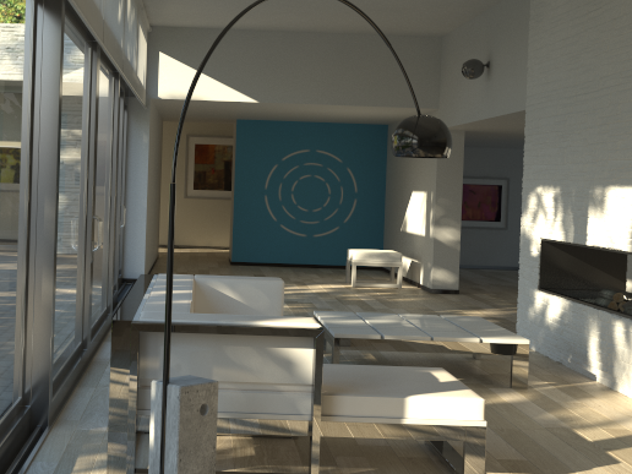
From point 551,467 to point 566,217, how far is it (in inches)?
133

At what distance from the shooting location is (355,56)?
12933 mm

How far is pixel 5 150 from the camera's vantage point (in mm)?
4437

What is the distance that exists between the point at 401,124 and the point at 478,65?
594 cm

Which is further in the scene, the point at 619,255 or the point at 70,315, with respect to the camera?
the point at 619,255

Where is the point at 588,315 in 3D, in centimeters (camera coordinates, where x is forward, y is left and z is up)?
(757, -183, -53)

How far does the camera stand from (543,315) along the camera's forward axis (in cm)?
852

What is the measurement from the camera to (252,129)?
1627 centimetres

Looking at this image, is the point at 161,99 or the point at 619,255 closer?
the point at 619,255

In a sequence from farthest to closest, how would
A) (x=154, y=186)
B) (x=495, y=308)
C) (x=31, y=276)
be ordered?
(x=154, y=186) → (x=495, y=308) → (x=31, y=276)

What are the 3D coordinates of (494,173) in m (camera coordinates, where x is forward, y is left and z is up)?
(17.81, -2.84, 1.03)

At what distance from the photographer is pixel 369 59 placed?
12948 mm

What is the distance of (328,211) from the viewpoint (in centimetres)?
1645

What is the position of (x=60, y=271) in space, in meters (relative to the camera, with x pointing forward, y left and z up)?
(5.74, 1.37, -0.19)

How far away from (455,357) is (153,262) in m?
8.00

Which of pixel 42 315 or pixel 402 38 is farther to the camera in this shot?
pixel 402 38

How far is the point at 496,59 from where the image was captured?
1063 centimetres

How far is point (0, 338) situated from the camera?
14.8ft

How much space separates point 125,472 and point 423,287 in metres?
9.45

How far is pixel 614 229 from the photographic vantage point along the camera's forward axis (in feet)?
23.5

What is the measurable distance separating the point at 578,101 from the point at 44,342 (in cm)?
443

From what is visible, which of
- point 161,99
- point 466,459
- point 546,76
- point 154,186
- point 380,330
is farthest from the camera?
point 154,186

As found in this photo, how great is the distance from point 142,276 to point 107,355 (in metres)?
1.19
